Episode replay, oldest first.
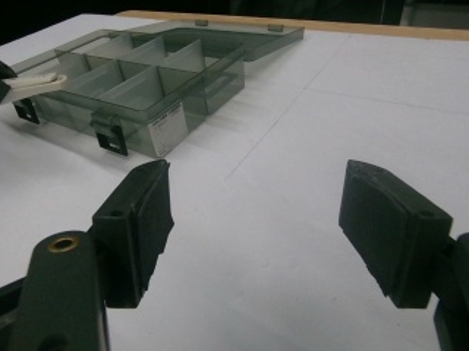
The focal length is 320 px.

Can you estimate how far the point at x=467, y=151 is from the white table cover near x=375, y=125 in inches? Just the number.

2.4

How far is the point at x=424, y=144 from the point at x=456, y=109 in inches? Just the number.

2.2

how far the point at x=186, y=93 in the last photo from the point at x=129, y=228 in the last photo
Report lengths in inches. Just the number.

6.8

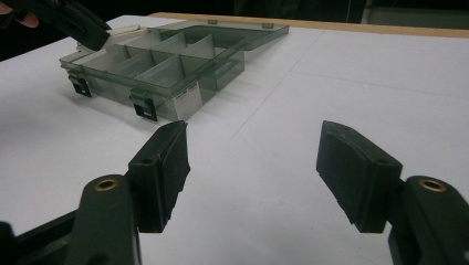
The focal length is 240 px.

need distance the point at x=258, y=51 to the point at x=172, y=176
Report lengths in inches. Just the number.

11.9

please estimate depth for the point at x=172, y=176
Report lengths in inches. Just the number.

3.1

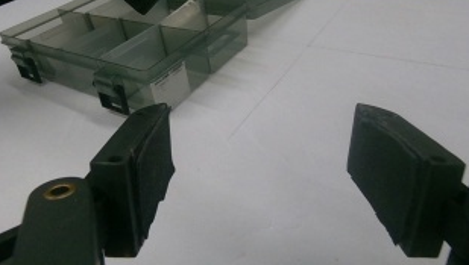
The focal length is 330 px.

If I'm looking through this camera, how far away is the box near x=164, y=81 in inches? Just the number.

8.8

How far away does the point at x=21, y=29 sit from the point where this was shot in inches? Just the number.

12.3

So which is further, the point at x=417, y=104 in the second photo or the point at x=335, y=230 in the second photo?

point at x=417, y=104 in the second photo

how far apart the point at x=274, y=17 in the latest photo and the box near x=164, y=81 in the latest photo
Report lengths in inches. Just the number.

6.9

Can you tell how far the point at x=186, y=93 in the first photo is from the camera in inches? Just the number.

9.0

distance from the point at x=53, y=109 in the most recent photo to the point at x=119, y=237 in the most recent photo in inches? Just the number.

9.0

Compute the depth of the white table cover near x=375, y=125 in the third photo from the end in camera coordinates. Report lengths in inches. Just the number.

9.4

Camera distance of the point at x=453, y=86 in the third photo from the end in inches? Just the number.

10.5

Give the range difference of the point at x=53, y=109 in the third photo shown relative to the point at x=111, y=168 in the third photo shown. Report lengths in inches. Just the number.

7.7

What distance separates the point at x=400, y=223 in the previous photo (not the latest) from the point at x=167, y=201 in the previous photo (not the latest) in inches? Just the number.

2.7

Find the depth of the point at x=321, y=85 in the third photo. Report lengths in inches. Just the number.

9.7

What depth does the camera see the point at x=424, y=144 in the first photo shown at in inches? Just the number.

8.5

